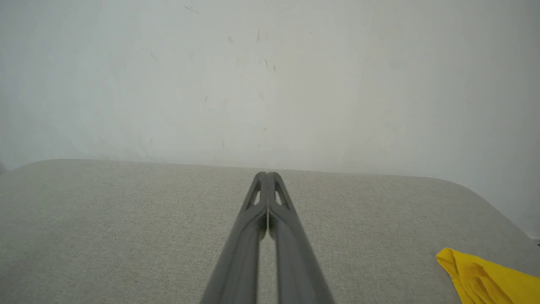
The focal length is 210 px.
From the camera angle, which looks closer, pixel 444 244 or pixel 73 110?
pixel 444 244

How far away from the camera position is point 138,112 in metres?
0.577

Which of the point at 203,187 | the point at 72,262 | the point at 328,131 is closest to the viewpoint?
the point at 72,262

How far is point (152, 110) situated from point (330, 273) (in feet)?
1.875

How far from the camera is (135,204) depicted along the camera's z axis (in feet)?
1.073

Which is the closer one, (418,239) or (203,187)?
(418,239)

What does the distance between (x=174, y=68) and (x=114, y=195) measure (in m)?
0.319

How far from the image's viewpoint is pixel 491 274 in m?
0.206

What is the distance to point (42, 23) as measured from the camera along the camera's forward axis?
491 millimetres

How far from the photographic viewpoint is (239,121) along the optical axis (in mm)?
543

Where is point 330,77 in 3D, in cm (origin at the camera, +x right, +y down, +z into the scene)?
(13.8, -16.4, 46.3)

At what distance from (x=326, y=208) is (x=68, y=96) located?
0.774 metres

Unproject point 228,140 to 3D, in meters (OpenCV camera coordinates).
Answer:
(-0.111, -0.027, 0.576)

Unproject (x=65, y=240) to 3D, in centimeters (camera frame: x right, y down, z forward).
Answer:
(-26.5, 11.8, 26.1)

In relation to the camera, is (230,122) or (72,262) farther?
(230,122)

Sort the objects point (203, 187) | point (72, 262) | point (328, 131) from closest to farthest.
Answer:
point (72, 262) → point (203, 187) → point (328, 131)

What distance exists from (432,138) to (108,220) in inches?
26.18

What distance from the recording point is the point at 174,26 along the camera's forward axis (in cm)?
45.9

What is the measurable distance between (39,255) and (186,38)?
0.456 metres

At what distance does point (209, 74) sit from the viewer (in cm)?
49.9

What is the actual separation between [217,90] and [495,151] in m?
0.688

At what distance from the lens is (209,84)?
51.0 centimetres

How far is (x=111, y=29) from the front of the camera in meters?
0.480
